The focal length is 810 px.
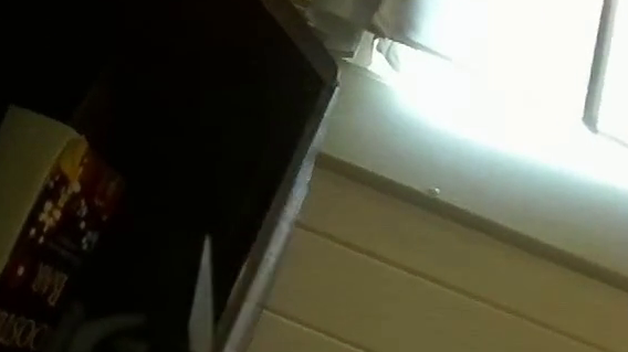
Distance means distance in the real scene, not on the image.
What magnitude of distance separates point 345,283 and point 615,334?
0.24 meters

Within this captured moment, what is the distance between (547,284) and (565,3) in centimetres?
29.9

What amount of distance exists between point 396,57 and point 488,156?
5.10 inches

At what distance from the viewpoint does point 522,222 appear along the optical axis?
75.8 centimetres

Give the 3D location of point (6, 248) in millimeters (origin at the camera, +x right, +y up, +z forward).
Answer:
(-129, -30, 334)

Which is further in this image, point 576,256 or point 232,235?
point 576,256

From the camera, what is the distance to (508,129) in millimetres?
794

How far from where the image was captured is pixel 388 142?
775 millimetres

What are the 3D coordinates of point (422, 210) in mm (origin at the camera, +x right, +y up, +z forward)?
(100, -31, 754)

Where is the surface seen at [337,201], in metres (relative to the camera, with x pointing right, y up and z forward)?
(0.021, -0.023, 0.746)

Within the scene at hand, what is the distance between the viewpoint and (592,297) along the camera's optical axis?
741mm

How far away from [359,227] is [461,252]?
0.09 metres

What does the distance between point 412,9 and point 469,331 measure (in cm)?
31.5

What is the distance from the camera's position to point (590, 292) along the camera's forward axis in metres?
0.74

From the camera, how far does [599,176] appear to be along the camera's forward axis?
0.79 meters

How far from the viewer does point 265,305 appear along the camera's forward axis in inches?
26.83

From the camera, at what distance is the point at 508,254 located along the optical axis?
0.75 meters

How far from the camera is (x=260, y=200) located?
40.1 centimetres

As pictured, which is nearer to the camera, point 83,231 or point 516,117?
point 83,231

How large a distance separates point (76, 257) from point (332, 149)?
392 millimetres
